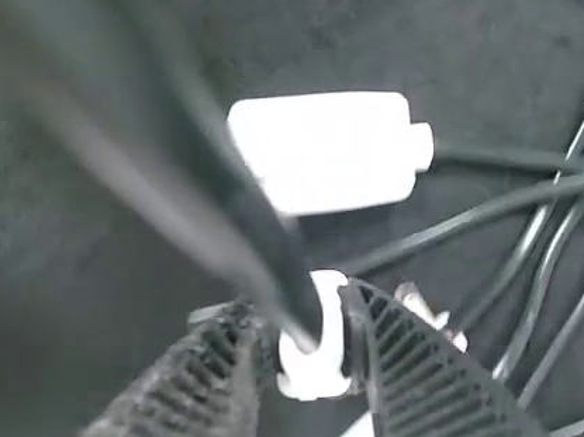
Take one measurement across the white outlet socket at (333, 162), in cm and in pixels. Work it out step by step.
Real span ≈ 3.3 cm
Edge pixels: (328, 93), (337, 211)
Span in the image = √((337 − 328)² + (211 − 93)²) = 118 px
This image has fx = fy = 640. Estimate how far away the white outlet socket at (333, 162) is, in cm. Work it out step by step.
Distance from the camera = focal length × real span / span in the image = 640 × 3.3 / 118 = 17.9 cm
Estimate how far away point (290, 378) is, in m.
0.123
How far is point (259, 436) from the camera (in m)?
0.183
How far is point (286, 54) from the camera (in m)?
0.190
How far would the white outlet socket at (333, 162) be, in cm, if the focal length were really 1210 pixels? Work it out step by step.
Distance from the camera = focal length × real span / span in the image = 1210 × 3.3 / 118 = 33.8 cm
